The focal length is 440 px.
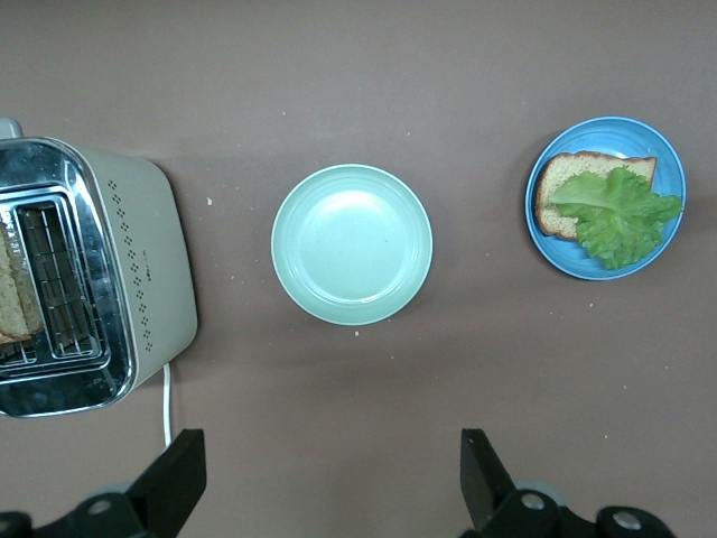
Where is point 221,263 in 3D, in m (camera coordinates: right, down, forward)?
(-0.182, -0.013, 0.561)

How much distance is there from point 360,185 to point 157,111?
0.873 feet

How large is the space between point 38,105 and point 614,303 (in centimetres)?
77.5

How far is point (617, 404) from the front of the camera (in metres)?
0.595

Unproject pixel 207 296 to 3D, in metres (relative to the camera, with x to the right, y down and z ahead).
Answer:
(-0.202, 0.030, 0.567)

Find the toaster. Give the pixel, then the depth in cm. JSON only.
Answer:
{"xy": [147, 280], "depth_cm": 43.4}

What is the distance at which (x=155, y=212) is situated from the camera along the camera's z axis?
476 millimetres

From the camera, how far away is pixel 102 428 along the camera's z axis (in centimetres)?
59.3

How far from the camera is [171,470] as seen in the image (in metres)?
0.124

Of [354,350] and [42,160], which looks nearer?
[42,160]

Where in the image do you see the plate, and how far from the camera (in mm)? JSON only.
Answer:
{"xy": [584, 254], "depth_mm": 551}

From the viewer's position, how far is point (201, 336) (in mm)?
575

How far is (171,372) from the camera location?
582mm

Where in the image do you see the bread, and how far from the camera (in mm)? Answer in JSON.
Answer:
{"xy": [548, 183], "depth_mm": 526}

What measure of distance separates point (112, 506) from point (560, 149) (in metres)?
0.572

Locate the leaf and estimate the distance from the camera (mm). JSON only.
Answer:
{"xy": [618, 207], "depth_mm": 510}

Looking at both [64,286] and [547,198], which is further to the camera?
[547,198]

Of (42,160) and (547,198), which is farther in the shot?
(547,198)

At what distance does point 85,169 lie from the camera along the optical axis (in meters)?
0.371

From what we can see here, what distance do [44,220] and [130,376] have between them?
160 millimetres

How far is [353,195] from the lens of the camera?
54.0 centimetres
